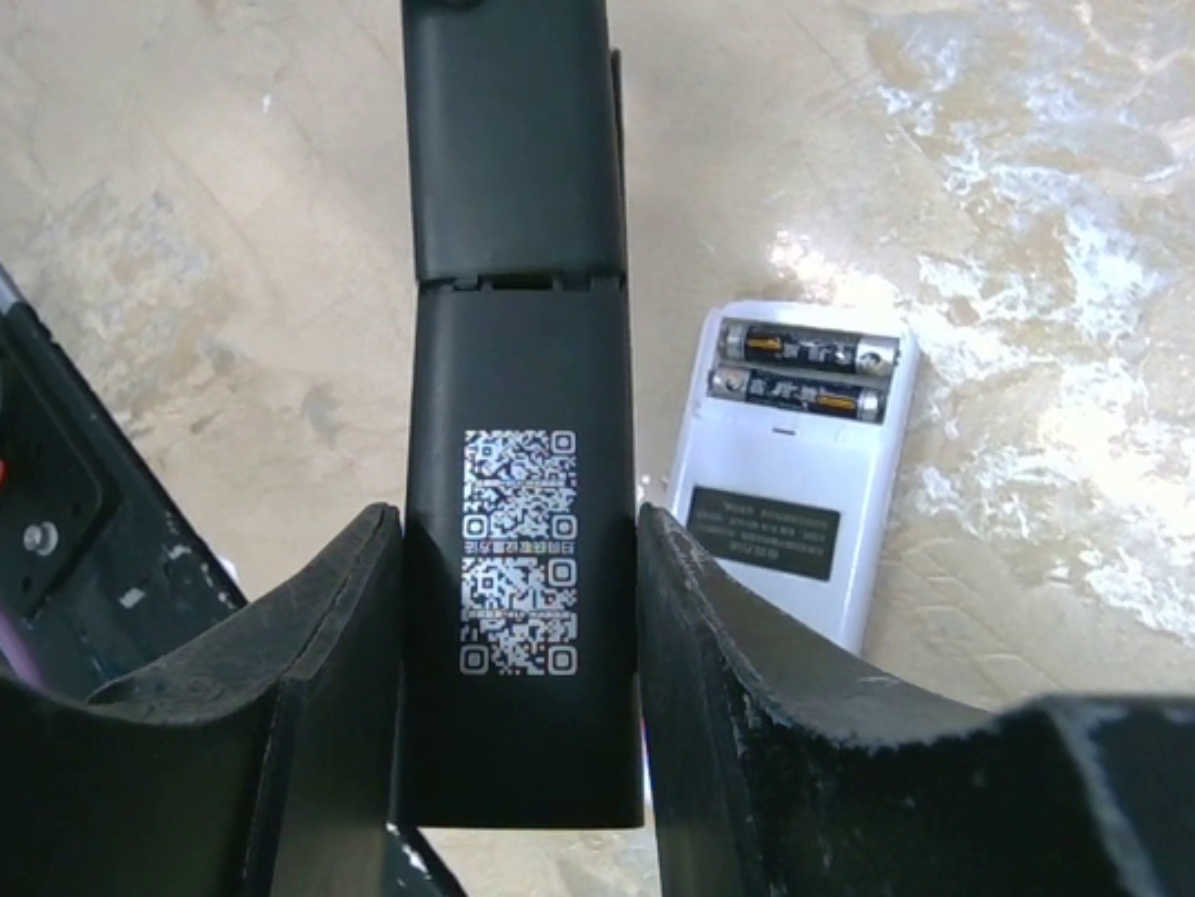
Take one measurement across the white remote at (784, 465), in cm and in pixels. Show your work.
Real size ≈ 5.3 cm
Endpoints: (677, 444), (891, 487)
Size in pixels = √((891 − 677)² + (487 − 444)²) = 218 px
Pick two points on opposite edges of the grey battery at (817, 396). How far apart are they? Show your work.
Real size ≈ 4.3 cm
Endpoints: (712, 379), (883, 407)
Size in pixels = √((883 − 712)² + (407 − 379)²) = 173 px
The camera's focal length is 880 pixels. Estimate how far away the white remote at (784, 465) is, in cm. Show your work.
Depth = focal length × real size ÷ size in pixels = 880 × 5.3 ÷ 218 = 21.4 cm
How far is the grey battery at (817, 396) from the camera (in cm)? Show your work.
Depth = focal length × real size ÷ size in pixels = 880 × 4.3 ÷ 173 = 21.9 cm
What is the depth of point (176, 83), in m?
0.380
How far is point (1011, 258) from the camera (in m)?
0.215
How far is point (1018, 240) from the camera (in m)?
0.215
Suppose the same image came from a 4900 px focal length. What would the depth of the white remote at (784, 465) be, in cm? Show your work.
Depth = focal length × real size ÷ size in pixels = 4900 × 5.3 ÷ 218 = 119.1 cm
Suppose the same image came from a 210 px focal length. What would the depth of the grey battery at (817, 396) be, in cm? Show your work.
Depth = focal length × real size ÷ size in pixels = 210 × 4.3 ÷ 173 = 5.2 cm
